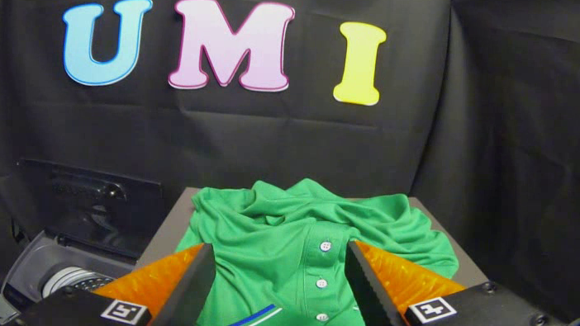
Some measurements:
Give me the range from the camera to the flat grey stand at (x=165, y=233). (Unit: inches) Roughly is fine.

11 inches

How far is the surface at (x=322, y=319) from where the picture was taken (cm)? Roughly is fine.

19 centimeters

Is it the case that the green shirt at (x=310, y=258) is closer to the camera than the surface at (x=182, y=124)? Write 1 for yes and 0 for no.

1

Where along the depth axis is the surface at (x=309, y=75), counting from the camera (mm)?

775 millimeters

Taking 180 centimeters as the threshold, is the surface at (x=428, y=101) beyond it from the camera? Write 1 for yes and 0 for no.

0

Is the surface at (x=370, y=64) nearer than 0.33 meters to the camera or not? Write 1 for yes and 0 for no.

0

